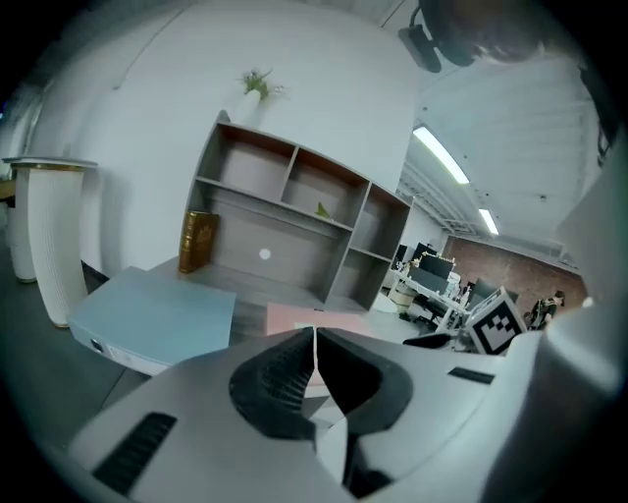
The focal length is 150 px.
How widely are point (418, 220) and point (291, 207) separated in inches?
183.18

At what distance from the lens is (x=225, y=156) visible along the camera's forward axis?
49.1 cm

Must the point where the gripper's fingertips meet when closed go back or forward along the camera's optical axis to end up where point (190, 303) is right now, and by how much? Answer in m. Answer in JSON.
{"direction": "forward", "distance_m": 0.151}

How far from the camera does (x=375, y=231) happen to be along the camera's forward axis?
729 millimetres

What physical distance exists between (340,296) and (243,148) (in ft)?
2.73

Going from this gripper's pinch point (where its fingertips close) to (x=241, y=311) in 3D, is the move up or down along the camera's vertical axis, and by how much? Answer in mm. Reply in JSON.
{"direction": "down", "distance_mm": 114}

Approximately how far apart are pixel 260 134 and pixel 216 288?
1.781 ft

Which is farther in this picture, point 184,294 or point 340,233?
point 340,233

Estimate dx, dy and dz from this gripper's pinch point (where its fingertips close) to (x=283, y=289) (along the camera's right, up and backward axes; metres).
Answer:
(-0.136, -0.097, -0.514)

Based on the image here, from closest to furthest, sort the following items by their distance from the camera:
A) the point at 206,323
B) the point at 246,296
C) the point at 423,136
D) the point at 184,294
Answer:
the point at 206,323 < the point at 184,294 < the point at 246,296 < the point at 423,136

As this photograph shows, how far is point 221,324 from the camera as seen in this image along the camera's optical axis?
0.25 meters

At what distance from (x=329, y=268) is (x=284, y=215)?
0.31m

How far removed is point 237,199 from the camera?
0.54 m

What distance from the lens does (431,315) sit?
8.972 ft

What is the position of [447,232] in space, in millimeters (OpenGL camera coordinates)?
(4758, 782, -4109)

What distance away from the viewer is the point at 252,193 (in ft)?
1.47

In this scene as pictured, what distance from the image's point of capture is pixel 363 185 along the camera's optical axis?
0.56 m

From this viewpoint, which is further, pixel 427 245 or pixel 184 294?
pixel 427 245

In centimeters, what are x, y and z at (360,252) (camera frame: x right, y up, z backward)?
(24.6, 0.8, -73.7)

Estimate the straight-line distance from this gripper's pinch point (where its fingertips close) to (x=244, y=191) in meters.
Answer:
0.48

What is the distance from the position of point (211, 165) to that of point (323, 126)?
1.658 ft

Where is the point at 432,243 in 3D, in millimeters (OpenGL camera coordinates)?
(3946, 377, -4102)

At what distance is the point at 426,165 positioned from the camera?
6.861 feet

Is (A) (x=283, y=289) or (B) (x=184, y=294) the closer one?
(B) (x=184, y=294)

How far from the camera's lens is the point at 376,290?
26.78 inches

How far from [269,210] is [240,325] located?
1.443 ft

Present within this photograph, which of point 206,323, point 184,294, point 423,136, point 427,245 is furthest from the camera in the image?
point 427,245
